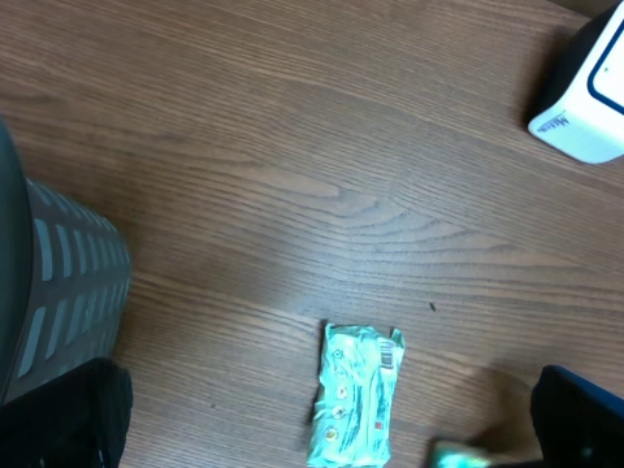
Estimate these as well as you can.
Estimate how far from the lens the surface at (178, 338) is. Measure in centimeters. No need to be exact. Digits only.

38

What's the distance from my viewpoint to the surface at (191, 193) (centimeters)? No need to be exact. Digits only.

38

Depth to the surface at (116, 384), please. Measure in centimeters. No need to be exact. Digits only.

10

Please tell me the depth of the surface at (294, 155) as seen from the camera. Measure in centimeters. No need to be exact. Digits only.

39

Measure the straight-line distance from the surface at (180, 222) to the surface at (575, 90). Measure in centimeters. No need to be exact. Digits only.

36

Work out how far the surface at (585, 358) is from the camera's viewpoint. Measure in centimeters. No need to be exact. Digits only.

42

